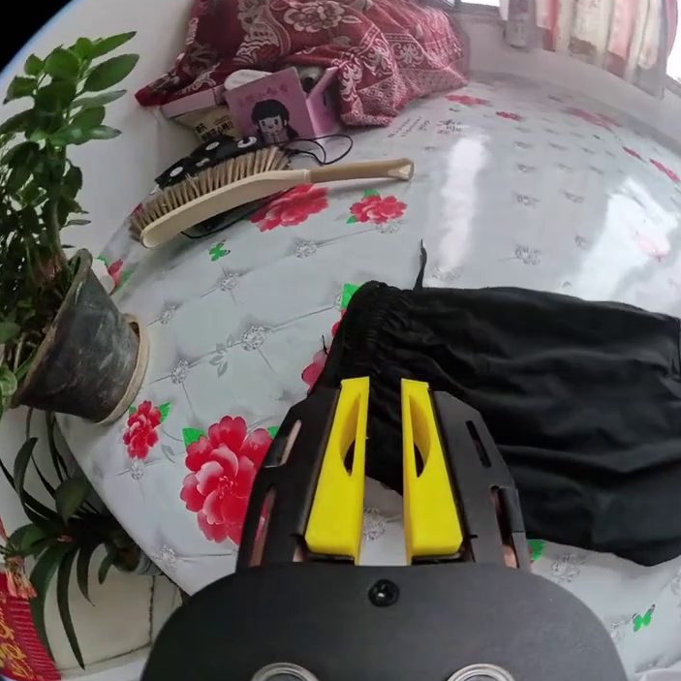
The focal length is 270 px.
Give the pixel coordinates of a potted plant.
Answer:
[81,350]

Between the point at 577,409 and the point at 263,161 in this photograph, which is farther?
the point at 263,161

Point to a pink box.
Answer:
(275, 108)

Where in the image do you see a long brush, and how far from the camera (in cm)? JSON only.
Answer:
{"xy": [241, 185], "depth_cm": 41.1}

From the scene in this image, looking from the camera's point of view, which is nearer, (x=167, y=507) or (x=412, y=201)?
(x=167, y=507)

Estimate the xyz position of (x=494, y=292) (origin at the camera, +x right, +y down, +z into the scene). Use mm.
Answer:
(159, -56, 256)

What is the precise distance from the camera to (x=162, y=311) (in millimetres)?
409

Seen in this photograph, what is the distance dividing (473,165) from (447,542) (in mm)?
581

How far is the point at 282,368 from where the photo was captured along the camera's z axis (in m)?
0.292

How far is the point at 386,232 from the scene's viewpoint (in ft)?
1.181

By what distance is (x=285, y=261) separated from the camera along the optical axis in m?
0.375

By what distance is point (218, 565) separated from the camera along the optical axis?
7.87 inches

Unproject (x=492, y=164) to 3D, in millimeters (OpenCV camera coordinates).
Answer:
(273, -357, 420)

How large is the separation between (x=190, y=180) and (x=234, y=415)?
0.446m

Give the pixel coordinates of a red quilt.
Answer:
(328, 24)

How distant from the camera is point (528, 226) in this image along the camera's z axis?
321 mm

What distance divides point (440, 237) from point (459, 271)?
0.215 feet

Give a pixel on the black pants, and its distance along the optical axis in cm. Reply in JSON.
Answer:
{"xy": [580, 413], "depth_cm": 17.8}

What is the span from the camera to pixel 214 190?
1.408 ft

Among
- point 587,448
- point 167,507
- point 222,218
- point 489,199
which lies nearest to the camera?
point 587,448

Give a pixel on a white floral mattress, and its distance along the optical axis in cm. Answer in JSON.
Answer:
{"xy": [241, 315], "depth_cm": 34.6}

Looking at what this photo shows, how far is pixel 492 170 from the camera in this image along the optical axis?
1.340 feet

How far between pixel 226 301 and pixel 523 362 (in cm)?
36.8
